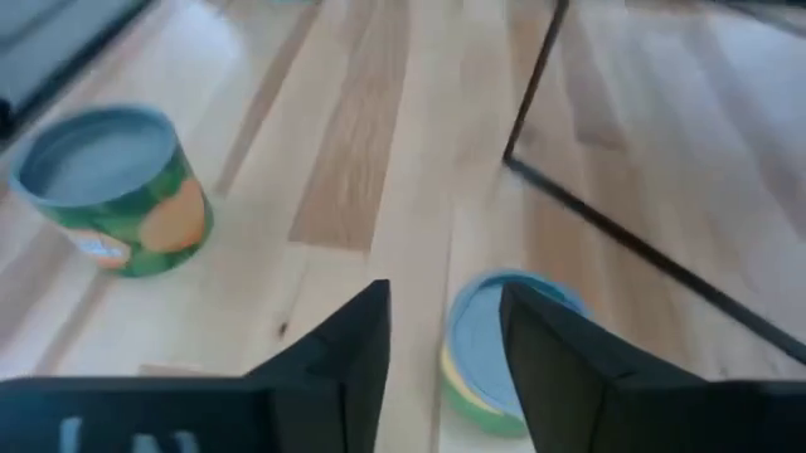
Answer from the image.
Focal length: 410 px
Is the claw right of the green can at [102, 174]? Yes or no?
yes
To bring the blue lid at [474, 318] to the green can at [102, 174], is the motion to the right or to the left in the image?
left
If the gripper has to avoid the blue lid at [474, 318], which way should it move vertically in the image, up or down?
up
For moving the blue lid at [474, 318] to the green can at [102, 174], state the direction in the image: up or down.
up
